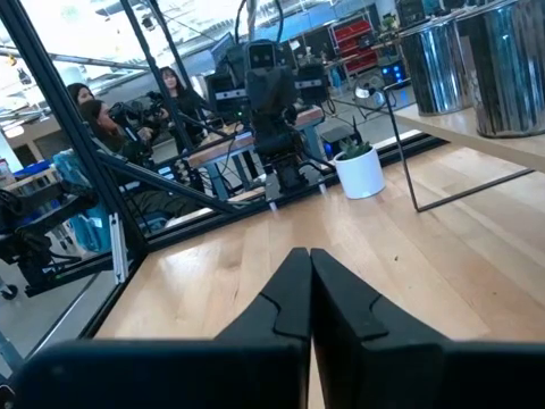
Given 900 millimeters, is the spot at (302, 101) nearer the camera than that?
yes
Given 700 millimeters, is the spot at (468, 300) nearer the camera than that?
yes
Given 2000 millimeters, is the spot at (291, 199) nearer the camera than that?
yes
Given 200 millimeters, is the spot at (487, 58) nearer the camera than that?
no
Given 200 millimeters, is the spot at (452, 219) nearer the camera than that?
no
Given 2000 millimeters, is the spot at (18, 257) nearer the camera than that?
yes
